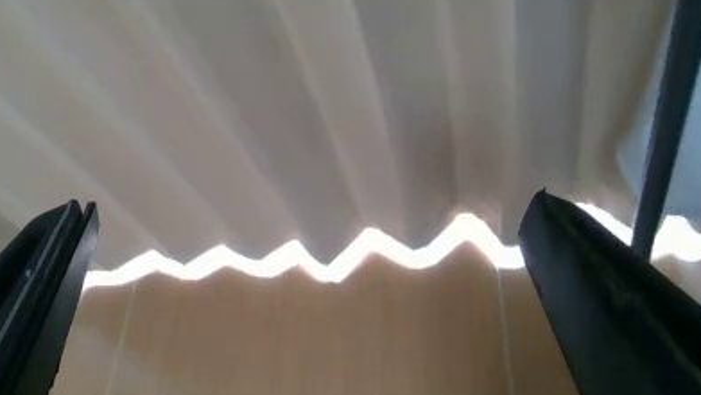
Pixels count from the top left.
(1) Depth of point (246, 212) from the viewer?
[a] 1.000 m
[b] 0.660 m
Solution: a
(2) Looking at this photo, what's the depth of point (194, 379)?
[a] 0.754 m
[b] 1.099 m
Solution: b
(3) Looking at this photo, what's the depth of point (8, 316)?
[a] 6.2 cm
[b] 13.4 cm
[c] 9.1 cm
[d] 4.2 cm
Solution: b
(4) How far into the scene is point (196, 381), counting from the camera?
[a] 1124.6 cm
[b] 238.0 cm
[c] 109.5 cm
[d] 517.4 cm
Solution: c
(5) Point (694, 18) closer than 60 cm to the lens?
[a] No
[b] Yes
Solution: b
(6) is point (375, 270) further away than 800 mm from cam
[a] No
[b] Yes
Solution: b
